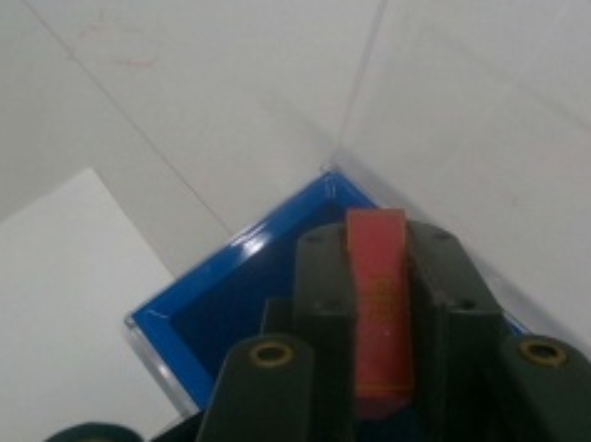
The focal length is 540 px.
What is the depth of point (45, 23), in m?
0.264
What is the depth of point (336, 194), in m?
0.182
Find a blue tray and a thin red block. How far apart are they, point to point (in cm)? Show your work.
Blue tray: at (224, 301), depth ≈ 16.6 cm
Thin red block: at (383, 314), depth ≈ 9.2 cm
Gap in the image plane ≈ 4.1 cm
Depth gap = 16.6 − 9.2 = 7.4 cm
Straight-line distance = √(gap in the image plane² + depth gap²) = √(4.1² + 7.4²) = 8.5 cm
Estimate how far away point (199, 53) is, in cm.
24.7
